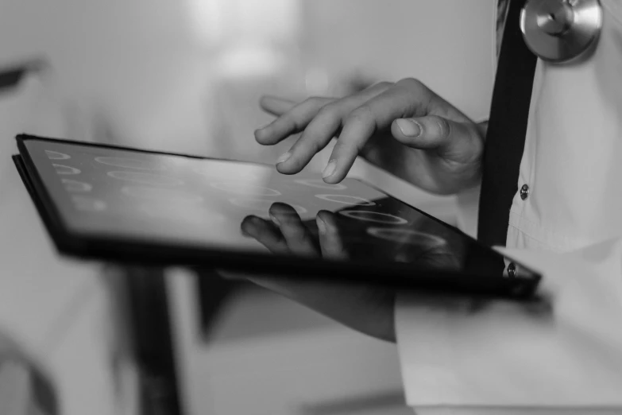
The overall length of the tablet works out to 26.0cm.
